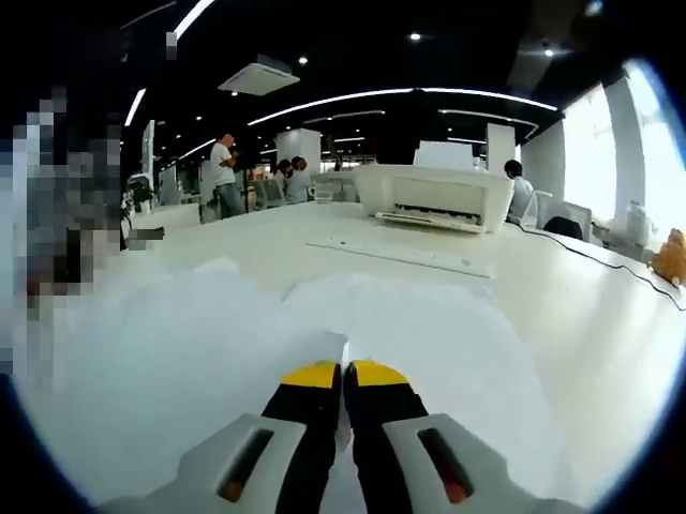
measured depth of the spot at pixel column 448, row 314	18.0 centimeters
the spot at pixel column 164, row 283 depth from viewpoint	23.2 centimeters
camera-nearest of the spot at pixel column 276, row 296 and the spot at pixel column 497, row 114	the spot at pixel column 276, row 296
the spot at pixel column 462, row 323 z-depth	16.6 centimeters
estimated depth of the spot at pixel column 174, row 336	14.1 centimeters
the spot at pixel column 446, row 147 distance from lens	72.1 centimeters
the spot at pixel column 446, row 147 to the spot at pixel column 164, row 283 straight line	92.5 centimeters
